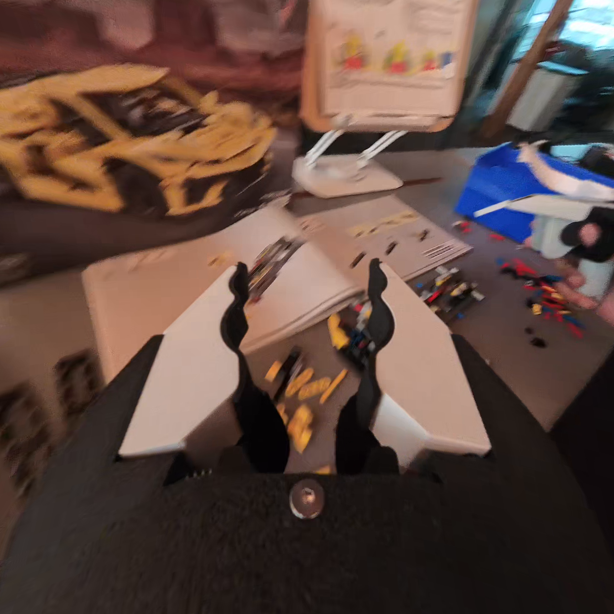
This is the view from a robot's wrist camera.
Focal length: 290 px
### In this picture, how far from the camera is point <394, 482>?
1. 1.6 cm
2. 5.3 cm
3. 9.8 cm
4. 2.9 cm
2

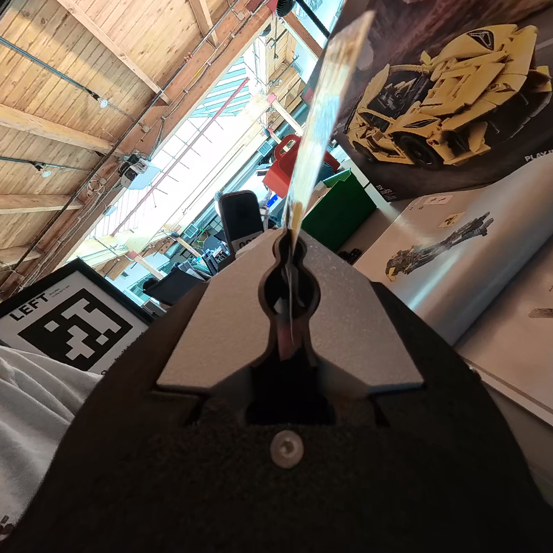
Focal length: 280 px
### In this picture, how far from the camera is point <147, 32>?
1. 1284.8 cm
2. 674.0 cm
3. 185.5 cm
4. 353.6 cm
4

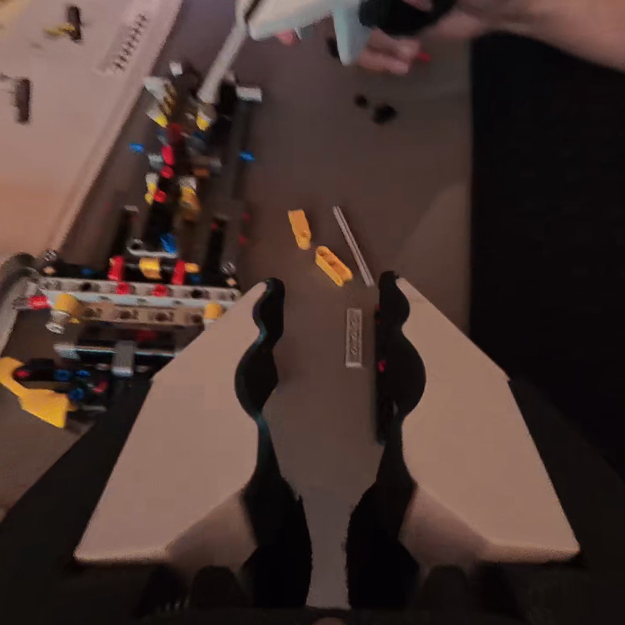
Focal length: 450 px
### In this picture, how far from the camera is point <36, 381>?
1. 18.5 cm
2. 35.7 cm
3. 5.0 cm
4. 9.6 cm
1

